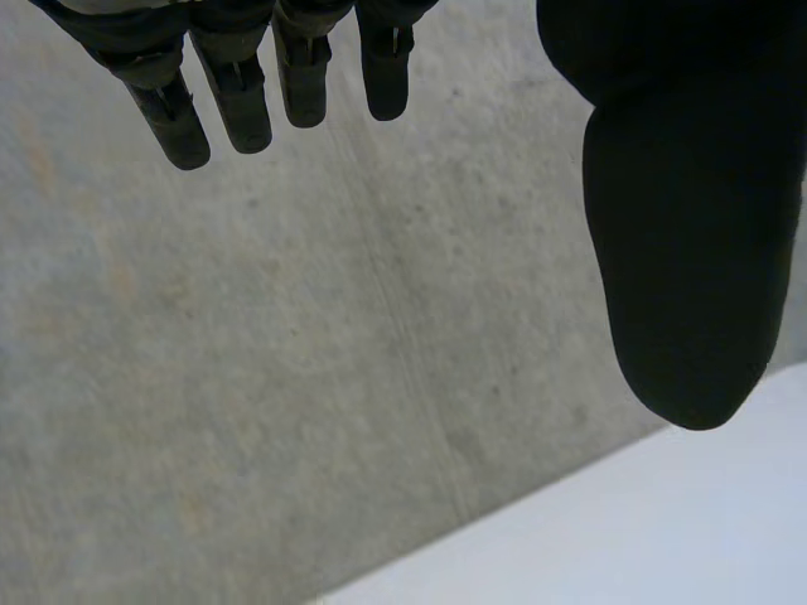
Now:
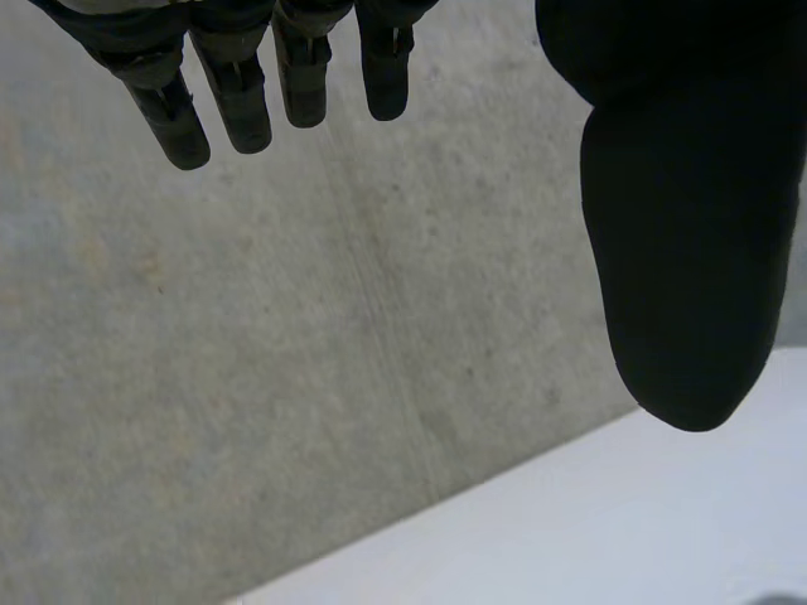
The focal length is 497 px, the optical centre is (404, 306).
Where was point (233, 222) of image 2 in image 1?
[260, 246]
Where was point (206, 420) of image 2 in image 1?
[235, 444]
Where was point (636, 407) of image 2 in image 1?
[663, 424]
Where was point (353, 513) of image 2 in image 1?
[382, 536]
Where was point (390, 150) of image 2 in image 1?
[413, 171]
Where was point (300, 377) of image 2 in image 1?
[328, 399]
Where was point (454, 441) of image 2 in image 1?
[482, 462]
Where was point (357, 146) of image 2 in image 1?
[380, 168]
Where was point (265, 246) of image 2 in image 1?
[291, 269]
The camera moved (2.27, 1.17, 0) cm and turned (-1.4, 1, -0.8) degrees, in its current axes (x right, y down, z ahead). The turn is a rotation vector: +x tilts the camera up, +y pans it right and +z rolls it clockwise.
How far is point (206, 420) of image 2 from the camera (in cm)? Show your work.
Same point in image 1: (235, 444)
Lens distortion: small
Corrected for the turn = (235, 444) rotated by (1.4, -1, 0.8) degrees = (225, 429)
Parallax in x = 225 - 206 = 19 px
Pixels from centre = 225 - 404 = -179 px
Depth = (focal length · move right - pixels from centre · move ahead) / parallax = (497 · 2.27 - (-179) · 0) / 19 = (1128.19 - 0) / 19 = 1128.19 / 19 = 59.4 cm
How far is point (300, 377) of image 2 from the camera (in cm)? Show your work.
Same point in image 1: (328, 399)
Lens distortion: small
Corrected for the turn = (328, 399) rotated by (1.4, -1, 0.8) degrees = (318, 386)
Parallax in x = 318 - 300 = 18 px
Pixels from centre = 318 - 404 = -86 px
Depth = (focal length · move right - pixels from centre · move ahead) / parallax = (497 · 2.27 - (-86) · 0) / 18 = (1128.19 - 0) / 18 = 1128.19 / 18 = 62.7 cm
